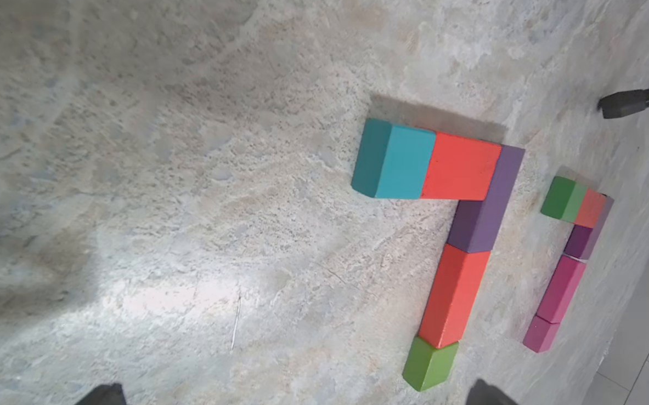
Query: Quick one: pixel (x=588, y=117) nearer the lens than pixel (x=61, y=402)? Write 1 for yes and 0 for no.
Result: 0
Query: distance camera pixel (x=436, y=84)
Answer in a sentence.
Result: Pixel (x=436, y=84) appears at a camera distance of 17.5 centimeters.
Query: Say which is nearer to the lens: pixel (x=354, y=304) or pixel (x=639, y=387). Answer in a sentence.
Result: Looking at pixel (x=354, y=304) and pixel (x=639, y=387), what sits nearer the lens is pixel (x=354, y=304).
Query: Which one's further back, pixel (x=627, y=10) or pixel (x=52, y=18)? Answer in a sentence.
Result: In terms of distance to the camera, between pixel (x=627, y=10) and pixel (x=52, y=18) the larger belongs to pixel (x=627, y=10).
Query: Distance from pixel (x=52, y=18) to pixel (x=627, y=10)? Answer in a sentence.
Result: From pixel (x=627, y=10) to pixel (x=52, y=18) it is 36.1 centimeters.
